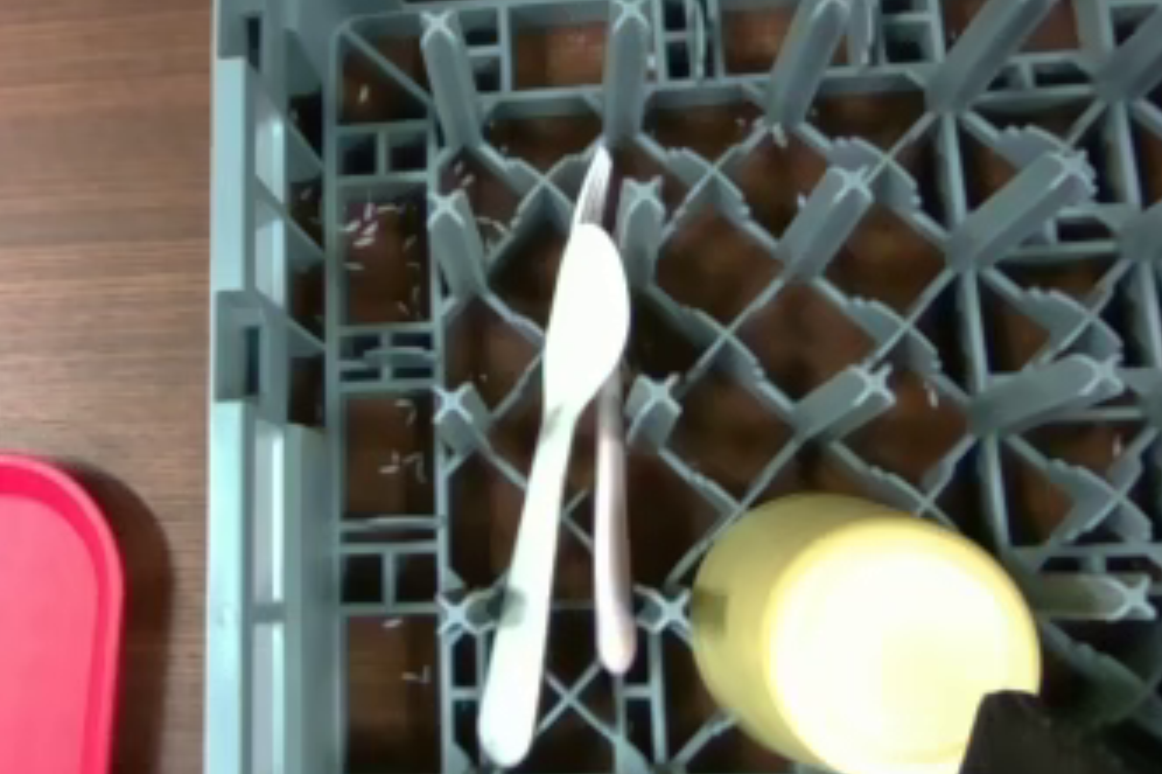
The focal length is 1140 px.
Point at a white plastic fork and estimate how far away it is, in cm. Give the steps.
Location: (586, 334)
Edges: (498, 760), (607, 236)
Apparent size = √((607 − 498)² + (760 − 236)²) = 535 px
Real size ≈ 15.3 cm
Depth = focal length × real size ÷ apparent size = 1140 × 15.3 ÷ 535 = 32.6 cm
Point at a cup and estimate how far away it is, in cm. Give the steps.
Location: (859, 611)
Edges: (823, 764), (906, 515)
Apparent size = √((906 − 823)² + (764 − 515)²) = 262 px
Real size ≈ 5.6 cm
Depth = focal length × real size ÷ apparent size = 1140 × 5.6 ÷ 262 = 24.4 cm
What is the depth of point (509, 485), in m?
0.361
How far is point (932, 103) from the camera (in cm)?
36.2
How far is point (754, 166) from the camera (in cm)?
37.8
